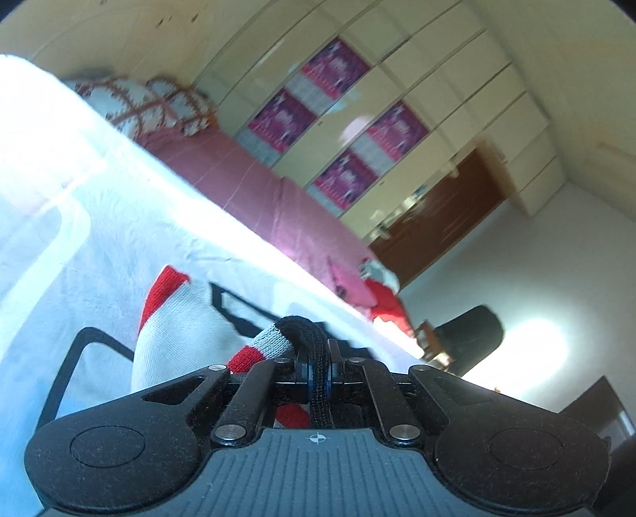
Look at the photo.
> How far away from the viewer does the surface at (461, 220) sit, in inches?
129.9 in
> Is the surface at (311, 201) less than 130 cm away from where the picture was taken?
no
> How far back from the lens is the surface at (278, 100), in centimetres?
198.3 cm
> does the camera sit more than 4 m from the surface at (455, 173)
no
